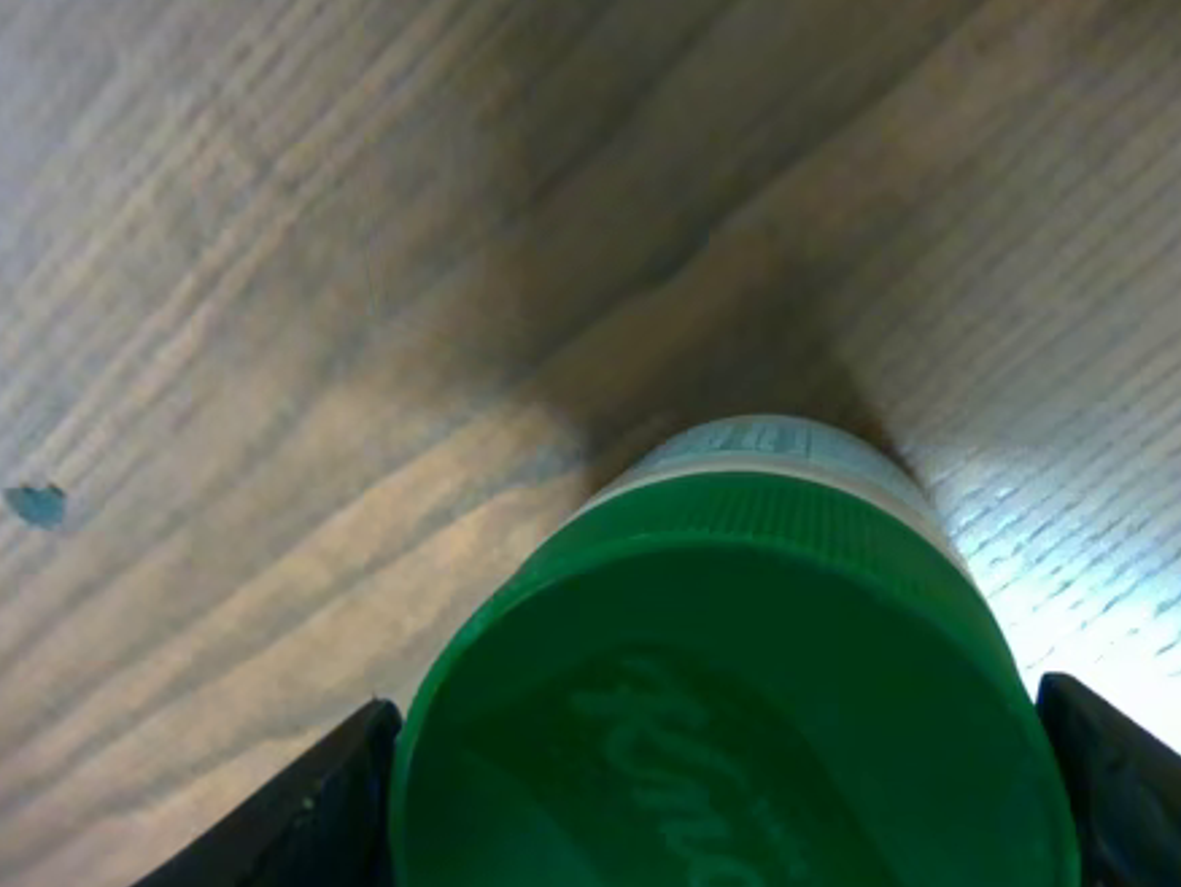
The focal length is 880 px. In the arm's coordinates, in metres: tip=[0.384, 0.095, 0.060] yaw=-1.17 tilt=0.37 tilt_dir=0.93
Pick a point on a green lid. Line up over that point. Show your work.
Green lid: pixel (723, 753)
Going straight down, the gripper lands at: (698, 772)
Gap right in the picture ≈ 0.006 m
Gap up in the picture ≈ 0.011 m
Picture right, in the arm's axes = (cos(yaw), sin(yaw)) = (cos(-1.17), sin(-1.17)) = (0.390, -0.921)
Picture up, in the arm's axes = (-sin(yaw), cos(yaw)) = (0.921, 0.390)
Move = gap right * picture right + gap up * picture up = 0.006 * (0.390, -0.921) + 0.011 * (0.921, 0.390) = (0.012, -0.001) m
Target = tip + move = (0.384, 0.095) + (0.012, -0.001) = (0.396, 0.094) m
Length of the move = sqrt(0.012^2 + (-0.001)^2) = 0.012 m
Lined up before the move (within 0.02 m)? 0.012 < 0.02, so yes
